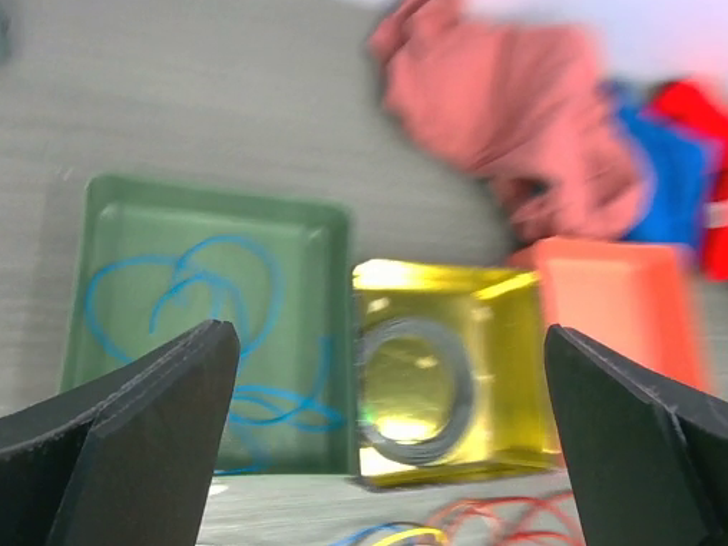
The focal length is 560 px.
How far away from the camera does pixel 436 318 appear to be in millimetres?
500

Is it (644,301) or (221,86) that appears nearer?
(221,86)

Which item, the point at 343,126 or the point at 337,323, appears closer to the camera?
the point at 337,323

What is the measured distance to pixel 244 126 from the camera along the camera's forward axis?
481 mm

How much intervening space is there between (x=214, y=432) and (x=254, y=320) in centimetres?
31.4

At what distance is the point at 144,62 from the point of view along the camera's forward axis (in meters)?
0.464

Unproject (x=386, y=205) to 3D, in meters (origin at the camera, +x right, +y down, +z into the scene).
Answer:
(0.021, -0.061, 0.511)

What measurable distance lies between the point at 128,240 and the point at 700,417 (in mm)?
413

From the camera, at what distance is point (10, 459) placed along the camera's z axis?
6.5 cm

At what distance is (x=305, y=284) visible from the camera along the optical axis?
46.5 cm

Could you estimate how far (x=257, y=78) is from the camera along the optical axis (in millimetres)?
496

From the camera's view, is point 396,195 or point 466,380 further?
point 396,195

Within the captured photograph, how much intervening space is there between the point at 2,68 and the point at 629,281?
23.50 inches

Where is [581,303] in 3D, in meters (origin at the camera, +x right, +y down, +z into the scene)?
(0.221, 0.031, 0.559)

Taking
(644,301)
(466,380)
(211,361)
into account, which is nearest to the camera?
(211,361)

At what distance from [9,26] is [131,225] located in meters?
0.176

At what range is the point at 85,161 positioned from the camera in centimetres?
43.0

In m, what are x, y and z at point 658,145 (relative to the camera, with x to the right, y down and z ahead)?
(0.316, -0.137, 0.580)

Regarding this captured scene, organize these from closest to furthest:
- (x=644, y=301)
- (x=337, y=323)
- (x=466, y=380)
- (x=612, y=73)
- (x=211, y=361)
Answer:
(x=211, y=361) → (x=337, y=323) → (x=466, y=380) → (x=644, y=301) → (x=612, y=73)

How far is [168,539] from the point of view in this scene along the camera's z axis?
0.353ft

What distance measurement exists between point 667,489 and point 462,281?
0.418 meters

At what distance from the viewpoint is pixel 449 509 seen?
461mm

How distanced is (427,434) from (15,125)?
1.278 feet
